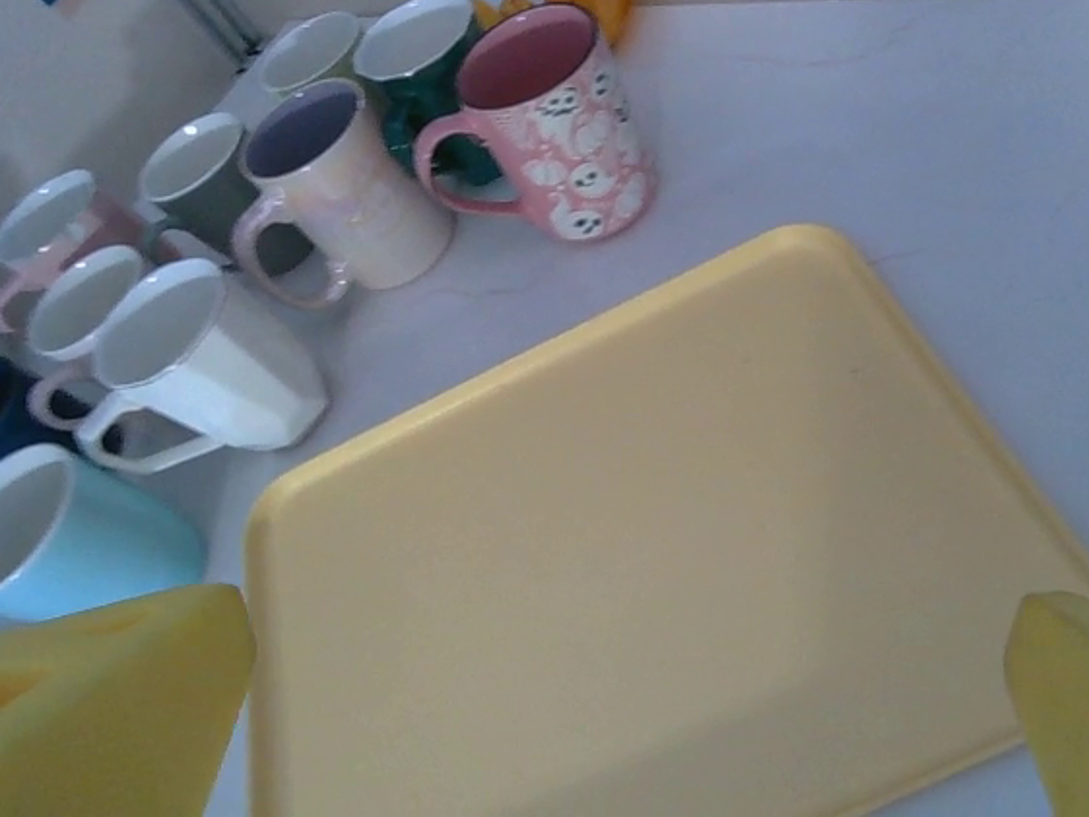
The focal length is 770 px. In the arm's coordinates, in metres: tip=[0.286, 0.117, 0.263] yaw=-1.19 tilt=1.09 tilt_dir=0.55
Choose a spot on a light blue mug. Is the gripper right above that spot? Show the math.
Light blue mug: at (78, 536)
Going straight down, the gripper lands at: (826, 789)
Gap right in the image ≈ -0.337 m
Gap up in the image ≈ 0.108 m
Image right, in the arm's axes = (cos(yaw), sin(yaw)) = (cos(-1.19), sin(-1.19)) = (0.372, -0.928)
Image up, in the arm's axes = (-sin(yaw), cos(yaw)) = (0.928, 0.372)
Move = gap right · image right + gap up · image up = -0.337 · (0.372, -0.928) + 0.108 · (0.928, 0.372) = (-0.025, 0.353) m
Goal = tip + move = (0.286, 0.117) + (-0.025, 0.353) = (0.261, 0.470) m
Distance to move = √((-0.025)² + 0.353²) = 0.354 m
Lined up (within 0.02 m)? 0.354 ≥ 0.02, so no
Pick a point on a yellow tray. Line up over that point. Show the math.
Yellow tray: at (660, 544)
Going straight down, the gripper lands at: (826, 789)
Gap right in the image ≈ -0.063 m
Gap up in the image ≈ 0.105 m
Image right, in the arm's axes = (cos(yaw), sin(yaw)) = (cos(-1.19), sin(-1.19)) = (0.372, -0.928)
Image up, in the arm's axes = (-sin(yaw), cos(yaw)) = (0.928, 0.372)
Move = gap right · image right + gap up · image up = -0.063 · (0.372, -0.928) + 0.105 · (0.928, 0.372) = (0.074, 0.098) m
Goal = tip + move = (0.286, 0.117) + (0.074, 0.098) = (0.360, 0.215) m
Distance to move = √(0.074² + 0.098²) = 0.123 m
Lined up already (within 0.02 m)? 0.123 ≥ 0.02, so no
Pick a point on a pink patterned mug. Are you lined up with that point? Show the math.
Pink patterned mug: at (563, 129)
Going straight down, the gripper lands at: (826, 789)
Gap right in the image ≈ -0.086 m
Gap up in the image ≈ 0.306 m
Image right, in the arm's axes = (cos(yaw), sin(yaw)) = (cos(-1.19), sin(-1.19)) = (0.372, -0.928)
Image up, in the arm's axes = (-sin(yaw), cos(yaw)) = (0.928, 0.372)
Move = gap right · image right + gap up · image up = -0.086 · (0.372, -0.928) + 0.306 · (0.928, 0.372) = (0.252, 0.194) m
Goal = tip + move = (0.286, 0.117) + (0.252, 0.194) = (0.538, 0.311) m
Distance to move = √(0.252² + 0.194²) = 0.318 m
Lined up (within 0.02 m)? 0.318 ≥ 0.02, so no
